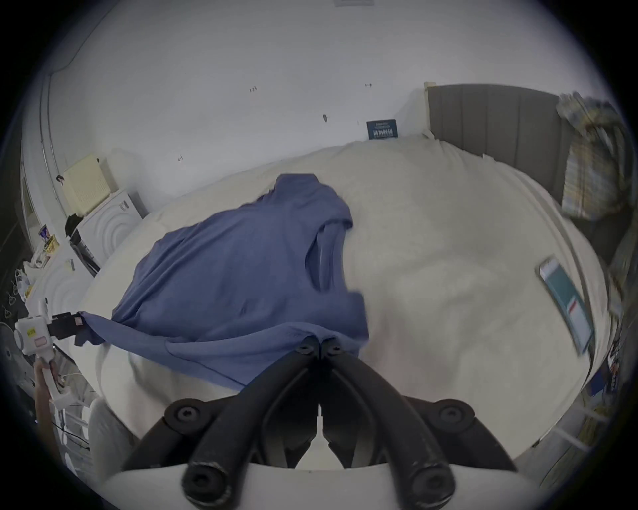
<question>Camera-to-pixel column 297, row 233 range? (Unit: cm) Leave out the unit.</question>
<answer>33.2</answer>
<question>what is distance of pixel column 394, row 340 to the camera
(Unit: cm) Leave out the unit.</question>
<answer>17.3</answer>
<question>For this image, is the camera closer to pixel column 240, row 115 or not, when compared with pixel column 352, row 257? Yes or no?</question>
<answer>No</answer>
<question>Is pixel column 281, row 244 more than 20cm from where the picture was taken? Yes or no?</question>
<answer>Yes</answer>
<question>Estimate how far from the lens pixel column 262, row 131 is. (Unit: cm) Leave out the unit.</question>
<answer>89.2</answer>
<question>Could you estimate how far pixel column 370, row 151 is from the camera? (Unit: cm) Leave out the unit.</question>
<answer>68.1</answer>
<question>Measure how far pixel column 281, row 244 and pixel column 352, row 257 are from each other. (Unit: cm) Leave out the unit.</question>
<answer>12.6</answer>
